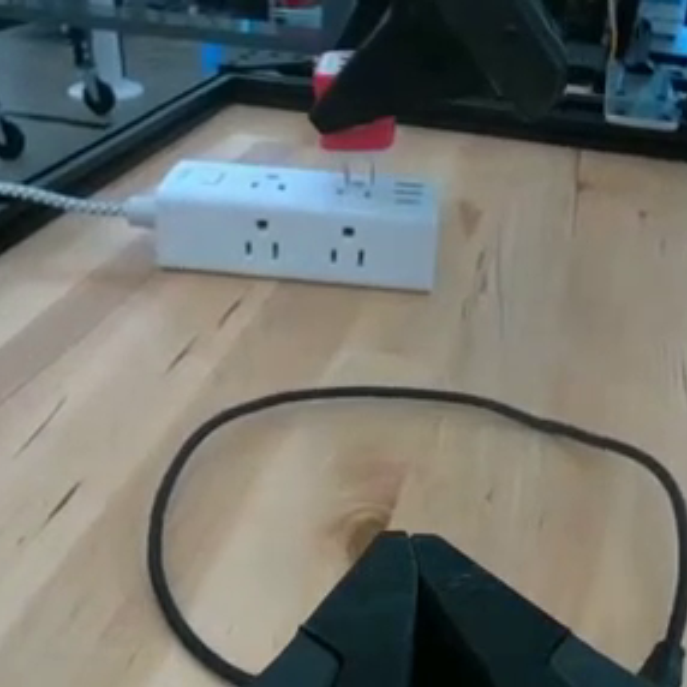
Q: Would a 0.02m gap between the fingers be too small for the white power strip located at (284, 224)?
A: Yep.
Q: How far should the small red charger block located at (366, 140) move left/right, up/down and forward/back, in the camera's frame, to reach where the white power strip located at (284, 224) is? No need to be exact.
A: 0.04m left, 0.03m down and 0.03m forward.
